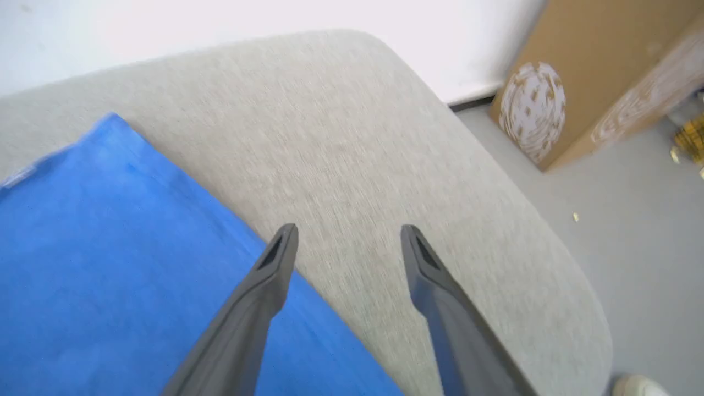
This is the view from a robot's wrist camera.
Of the spot at x=207, y=30 and the grey floor at x=632, y=248, which lies nearer to the camera?
A) the grey floor at x=632, y=248
B) the spot at x=207, y=30
-> B) the spot at x=207, y=30
Tell me the distance between the camera and the brown cardboard box at x=582, y=71.
A) 53.3 cm
B) 82.9 cm
C) 129.0 cm
-> A) 53.3 cm
Of the two, the spot at x=496, y=243 and the spot at x=127, y=276, which one is farther back?
A) the spot at x=127, y=276
B) the spot at x=496, y=243
-> B) the spot at x=496, y=243
As seen in the photo, which lies farther from the camera: the spot at x=213, y=93 or the spot at x=293, y=350?
A) the spot at x=213, y=93
B) the spot at x=293, y=350
-> A) the spot at x=213, y=93
Depth to the spot at x=190, y=154, please.
A) 22.7 cm
B) 11.2 cm
C) 45.9 cm
D) 5.5 cm
-> A) 22.7 cm
